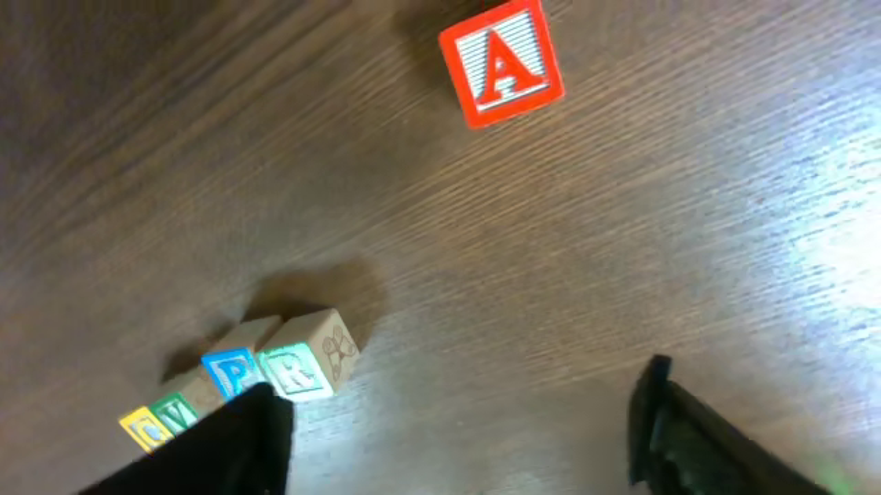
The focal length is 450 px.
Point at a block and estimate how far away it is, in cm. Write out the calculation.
Pixel: (497, 47)
Edge pixels: (451, 79), (551, 46)
Apparent size = √((551 − 451)² + (79 − 46)²) = 105 px
Actual size ≈ 3.0 cm
Distance = focal length × actual size ÷ apparent size = 450 × 3.0 ÷ 105 = 12.9 cm
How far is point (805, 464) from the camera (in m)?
0.194
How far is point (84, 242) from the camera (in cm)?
24.4
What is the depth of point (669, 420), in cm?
7.8
